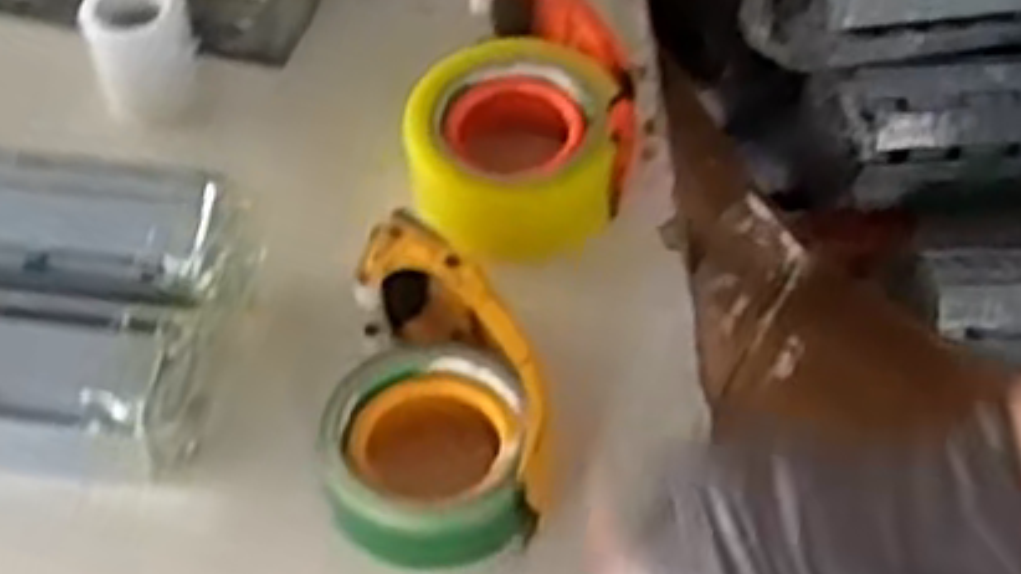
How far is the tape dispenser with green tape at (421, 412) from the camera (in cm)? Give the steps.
Edge pixels: (432, 230), (396, 568)
Real span ≈ 14.6 cm
Span in the image = sqrt((432 - 396)^2 + (568 - 230)^2) = 340 px
Focal length ≈ 1540 px
Distance from the camera = focal length * real span / span in the image = 1540 * 14.6 / 340 = 66.1 cm
